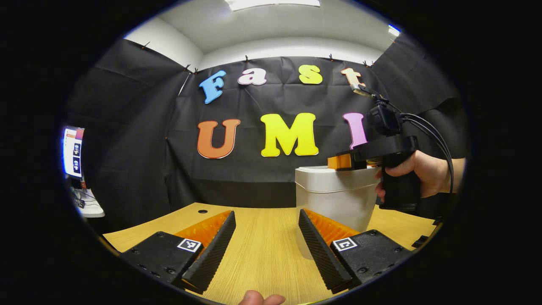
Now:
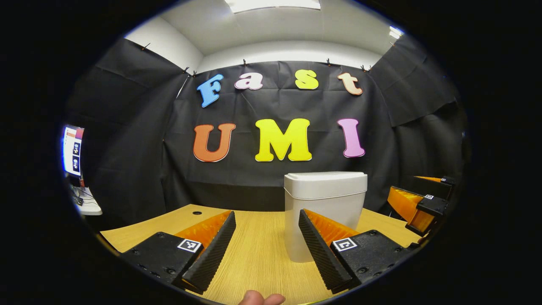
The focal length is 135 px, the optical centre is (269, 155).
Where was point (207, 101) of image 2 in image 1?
[210, 97]
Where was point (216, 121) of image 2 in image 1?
[220, 117]
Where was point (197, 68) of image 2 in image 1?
[198, 65]
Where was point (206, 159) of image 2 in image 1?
[210, 156]
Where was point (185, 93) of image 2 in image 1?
[187, 90]
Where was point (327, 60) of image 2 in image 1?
[330, 55]
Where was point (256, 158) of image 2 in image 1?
[262, 153]
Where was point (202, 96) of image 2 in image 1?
[205, 92]
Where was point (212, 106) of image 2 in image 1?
[216, 102]
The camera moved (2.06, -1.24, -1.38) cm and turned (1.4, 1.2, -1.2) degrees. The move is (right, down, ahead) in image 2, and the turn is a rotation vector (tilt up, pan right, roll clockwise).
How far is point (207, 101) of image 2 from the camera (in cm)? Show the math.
In image 1: (210, 97)
Lens distortion: too large to triangulate
Depth by eye ≈ 85.8 cm
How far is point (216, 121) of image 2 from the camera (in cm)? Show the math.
In image 1: (220, 117)
Lens distortion: too large to triangulate
Depth by eye ≈ 84.6 cm
